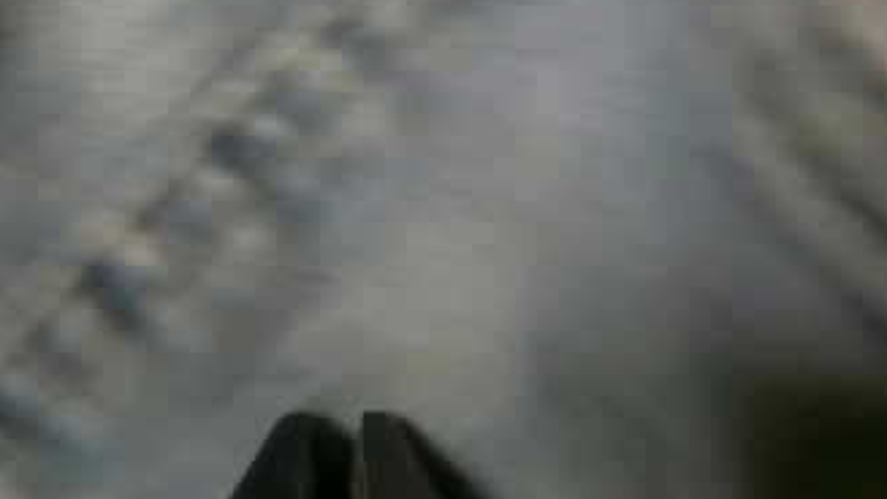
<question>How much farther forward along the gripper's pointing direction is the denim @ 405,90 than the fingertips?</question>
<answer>1in from the fingertips.</answer>
